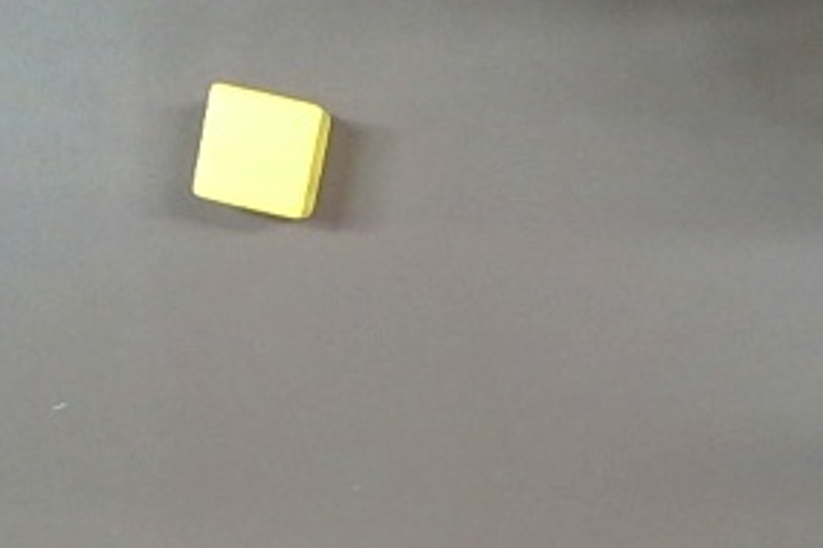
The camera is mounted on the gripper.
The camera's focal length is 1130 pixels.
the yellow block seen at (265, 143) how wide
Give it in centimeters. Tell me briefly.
In reality, the yellow block seen at (265, 143) is 5.3cm wide.

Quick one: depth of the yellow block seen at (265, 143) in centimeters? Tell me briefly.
Seen from the camera, the yellow block seen at (265, 143) lies at a depth of 48.6cm.

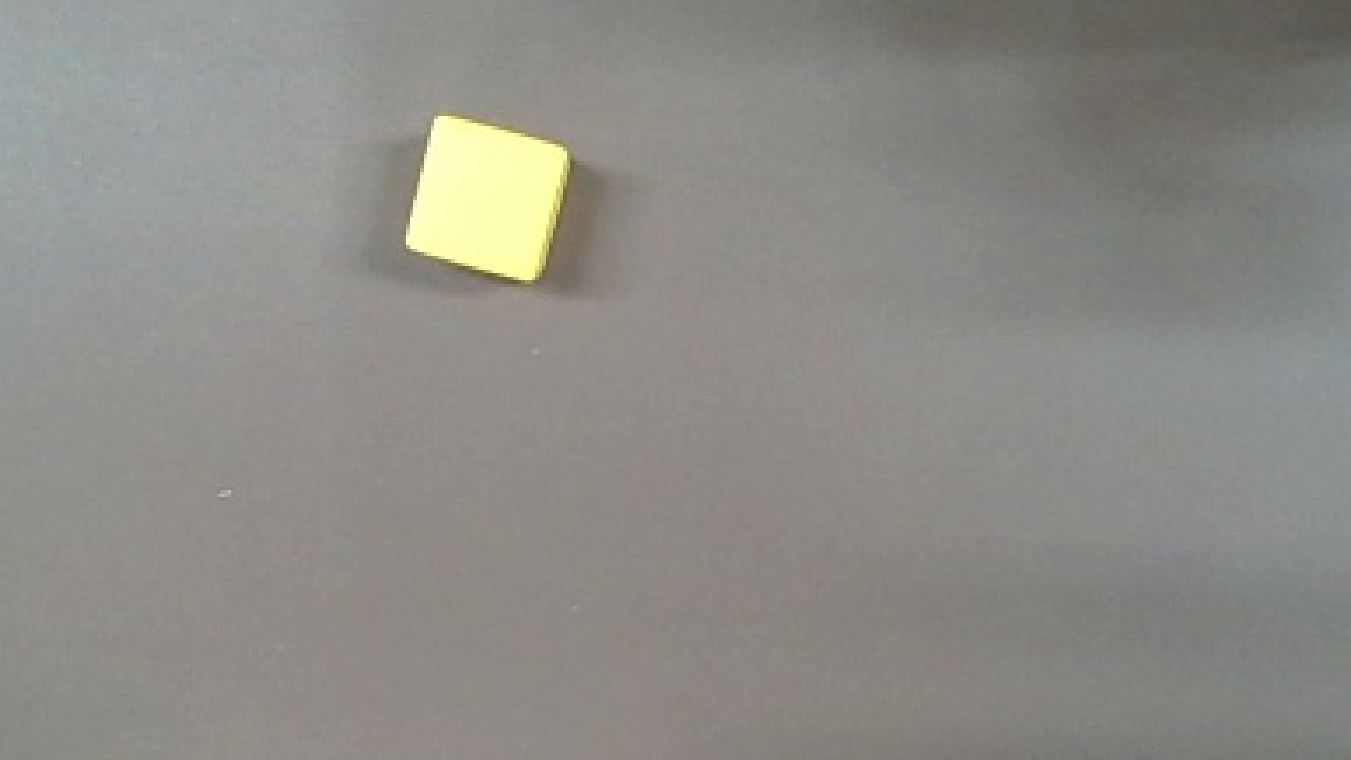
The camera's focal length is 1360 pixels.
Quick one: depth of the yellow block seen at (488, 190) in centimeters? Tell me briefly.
Seen from the camera, the yellow block seen at (488, 190) lies at a depth of 48.7cm.

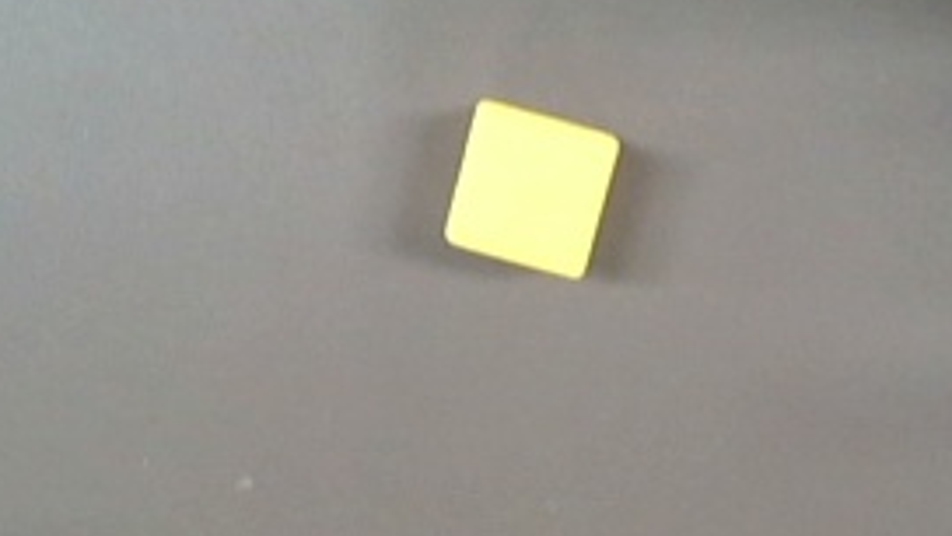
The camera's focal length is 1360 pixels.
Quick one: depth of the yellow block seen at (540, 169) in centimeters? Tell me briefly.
Seen from the camera, the yellow block seen at (540, 169) lies at a depth of 45.9cm.

